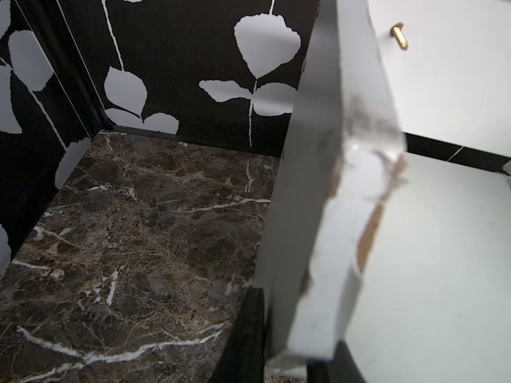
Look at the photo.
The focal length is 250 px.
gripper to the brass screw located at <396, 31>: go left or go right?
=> Right
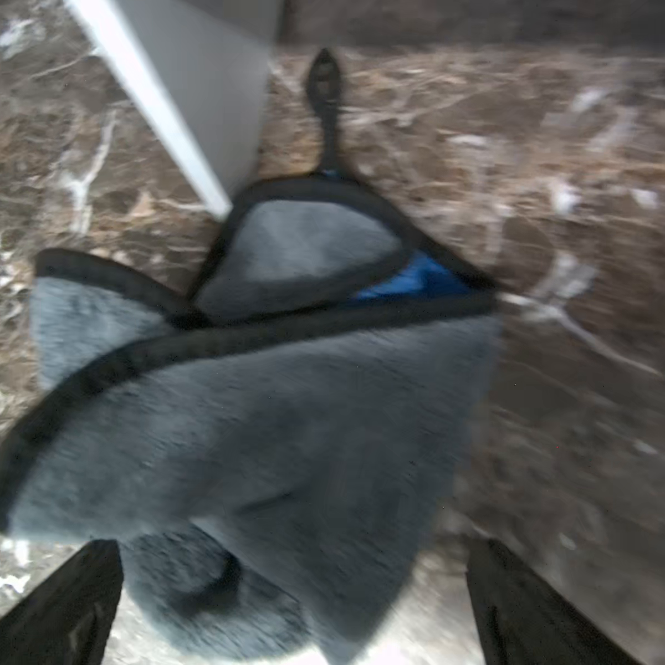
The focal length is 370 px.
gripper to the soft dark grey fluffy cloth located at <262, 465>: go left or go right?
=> Left
